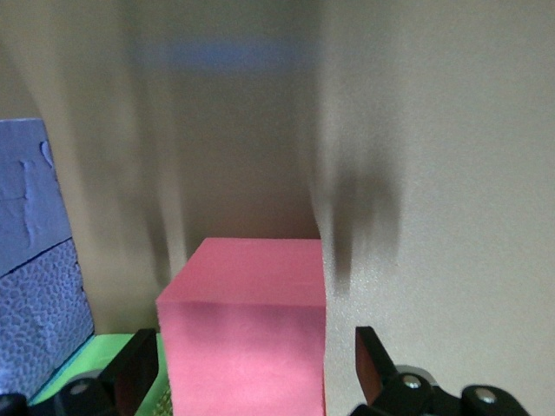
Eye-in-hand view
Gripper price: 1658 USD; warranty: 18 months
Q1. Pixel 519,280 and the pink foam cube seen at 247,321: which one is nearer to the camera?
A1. The pink foam cube seen at 247,321.

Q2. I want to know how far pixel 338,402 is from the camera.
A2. 0.198 m.

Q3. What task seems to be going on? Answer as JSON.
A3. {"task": "gripping or placing a pink block"}

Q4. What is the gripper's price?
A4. The gripper's price is 1658 USD.

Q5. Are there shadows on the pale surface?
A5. Yes, soft dark shadows fall across the pale surface.

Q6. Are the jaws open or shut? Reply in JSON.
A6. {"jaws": "open"}

